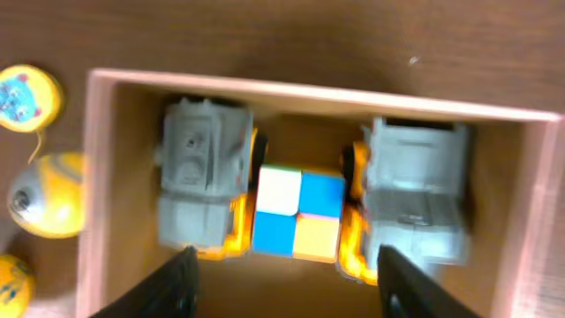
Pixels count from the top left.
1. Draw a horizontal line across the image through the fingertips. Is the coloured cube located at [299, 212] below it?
No.
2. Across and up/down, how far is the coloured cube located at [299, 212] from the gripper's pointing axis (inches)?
Right by 0.4 in / down by 1.1 in.
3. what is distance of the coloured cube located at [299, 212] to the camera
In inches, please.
6.6 in.
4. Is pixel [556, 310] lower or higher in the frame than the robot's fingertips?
Lower.
